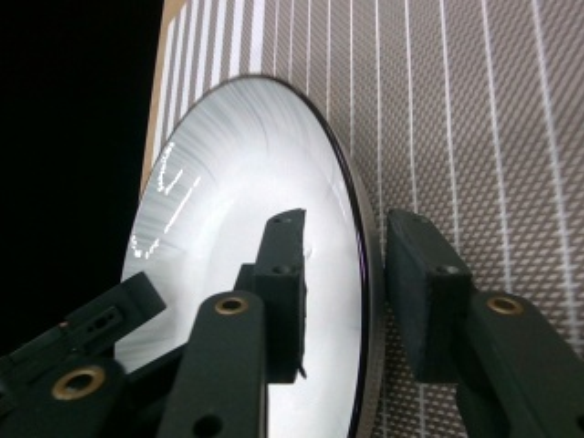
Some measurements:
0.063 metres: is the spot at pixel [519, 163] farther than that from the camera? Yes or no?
Yes.

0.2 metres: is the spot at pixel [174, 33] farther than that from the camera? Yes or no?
Yes.

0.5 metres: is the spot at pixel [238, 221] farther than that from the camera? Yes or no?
No.

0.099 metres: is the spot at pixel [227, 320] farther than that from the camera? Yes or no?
No.

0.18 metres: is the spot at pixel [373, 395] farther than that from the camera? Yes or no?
No.

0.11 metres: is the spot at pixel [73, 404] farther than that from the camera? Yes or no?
No.

